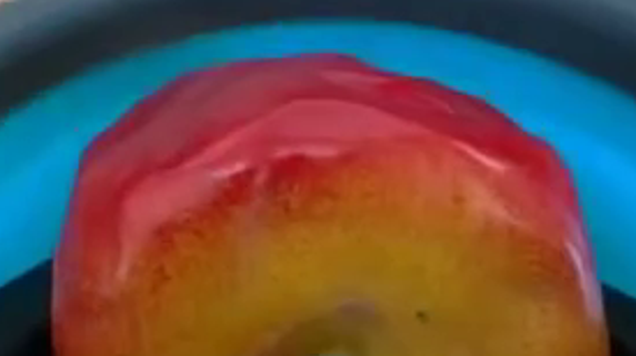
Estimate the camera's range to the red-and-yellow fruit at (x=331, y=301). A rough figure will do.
Approximately 7 centimetres.
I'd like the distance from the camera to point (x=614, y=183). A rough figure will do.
Approximately 13 centimetres.
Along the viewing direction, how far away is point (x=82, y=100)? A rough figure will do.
Approximately 11 centimetres.
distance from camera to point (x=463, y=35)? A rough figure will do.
Approximately 12 centimetres.
